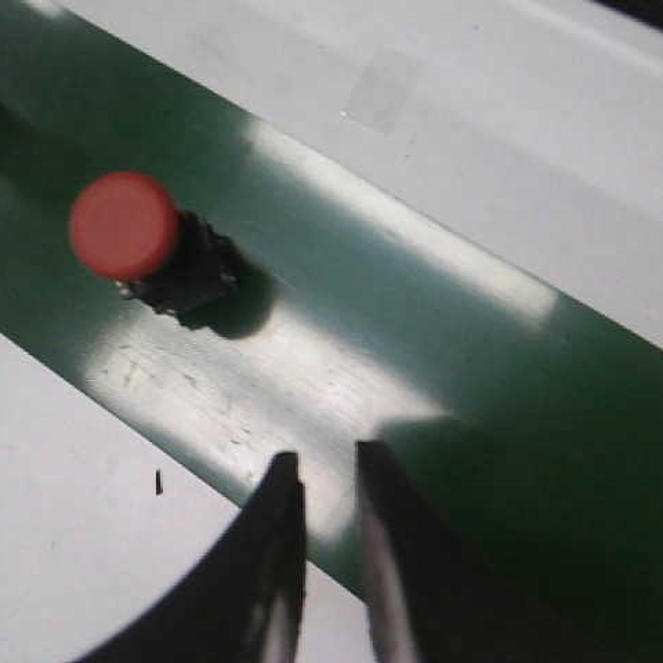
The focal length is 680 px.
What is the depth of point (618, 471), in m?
0.261
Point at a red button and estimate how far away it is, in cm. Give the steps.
Pixel: (125, 217)
Edge pixels: (85, 265), (163, 188)
Span in the image = sqrt((163 - 85)**2 + (265 - 188)**2) = 110 px
Actual span ~ 3.5 cm
Distance from the camera = focal length * actual span / span in the image = 680 * 3.5 / 110 = 21.6 cm
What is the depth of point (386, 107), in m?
0.378
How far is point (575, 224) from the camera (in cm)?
35.1
